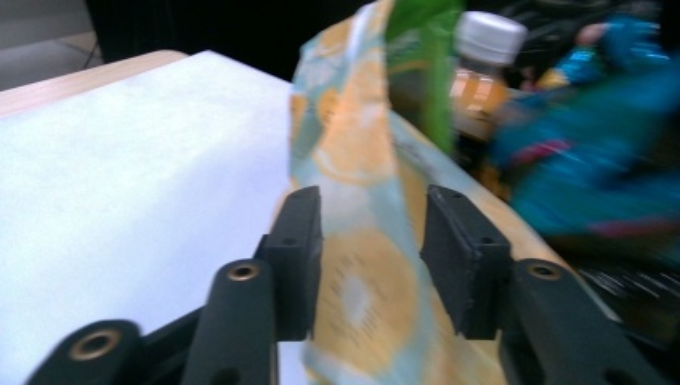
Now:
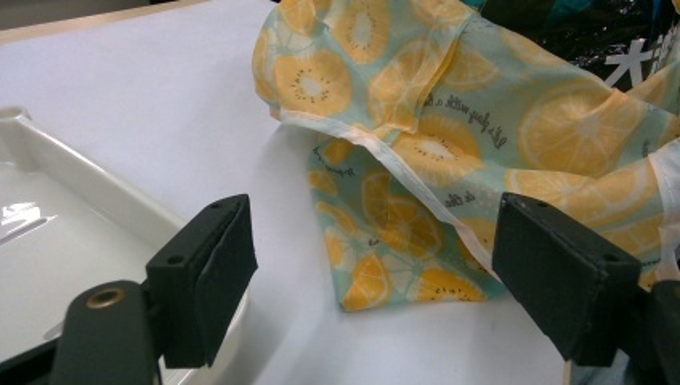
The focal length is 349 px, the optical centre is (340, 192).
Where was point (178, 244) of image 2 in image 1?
on the gripper
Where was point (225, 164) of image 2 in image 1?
hidden
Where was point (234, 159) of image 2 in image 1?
hidden
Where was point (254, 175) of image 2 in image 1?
hidden
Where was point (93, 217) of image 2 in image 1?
out of view
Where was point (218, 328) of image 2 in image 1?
on the gripper
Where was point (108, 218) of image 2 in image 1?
out of view
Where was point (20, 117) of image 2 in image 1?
out of view
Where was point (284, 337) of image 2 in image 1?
out of view
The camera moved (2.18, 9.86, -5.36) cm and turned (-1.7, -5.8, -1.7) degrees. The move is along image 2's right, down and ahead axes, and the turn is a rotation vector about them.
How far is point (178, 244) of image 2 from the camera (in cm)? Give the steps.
Match in image 1: it moves with the camera, so can't triangulate
Estimated depth ≈ 7.2 cm
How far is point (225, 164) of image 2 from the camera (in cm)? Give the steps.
Match in image 1: hidden, so can't triangulate
Estimated depth ≈ 24.7 cm
